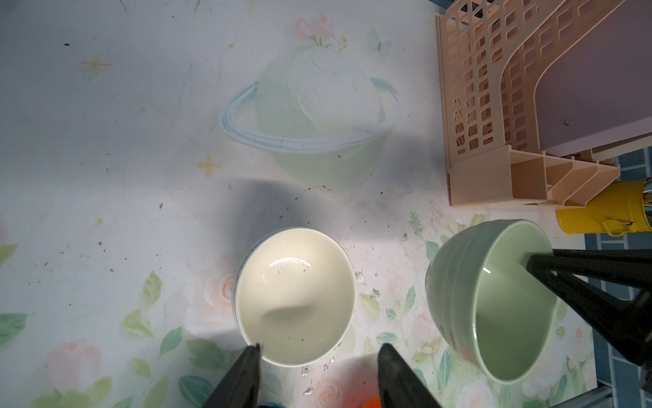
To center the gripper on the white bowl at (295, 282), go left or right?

Left.

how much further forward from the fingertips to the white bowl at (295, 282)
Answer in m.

0.149 metres.

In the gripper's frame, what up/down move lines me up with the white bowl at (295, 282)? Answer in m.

Down by 0.100 metres.

